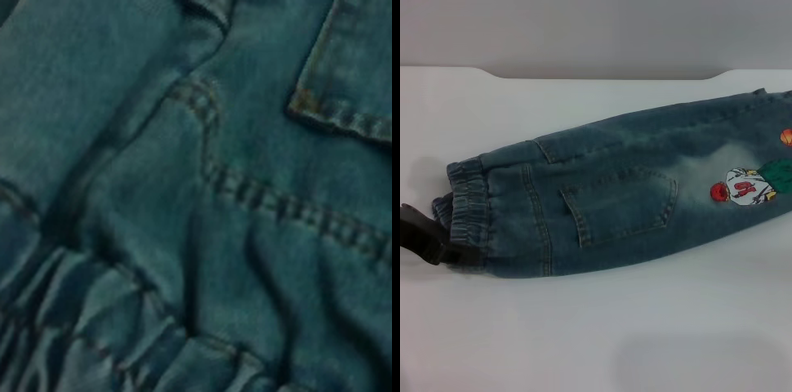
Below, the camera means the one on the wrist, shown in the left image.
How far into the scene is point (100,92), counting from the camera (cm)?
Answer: About 23 cm.
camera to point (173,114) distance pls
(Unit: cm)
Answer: About 23 cm.
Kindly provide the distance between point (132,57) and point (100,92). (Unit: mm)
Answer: About 15 mm.
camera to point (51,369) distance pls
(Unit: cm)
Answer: About 19 cm.
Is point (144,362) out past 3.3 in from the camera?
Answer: Yes.
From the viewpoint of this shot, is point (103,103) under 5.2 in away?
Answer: No.
